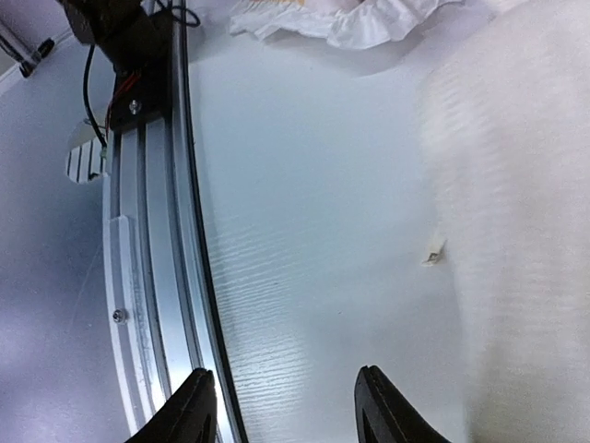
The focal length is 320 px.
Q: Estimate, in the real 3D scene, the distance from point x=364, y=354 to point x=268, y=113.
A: My estimate is 0.217 meters.
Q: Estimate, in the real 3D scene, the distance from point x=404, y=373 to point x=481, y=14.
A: My estimate is 0.414 meters.
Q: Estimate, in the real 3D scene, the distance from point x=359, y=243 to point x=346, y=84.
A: My estimate is 0.152 meters.
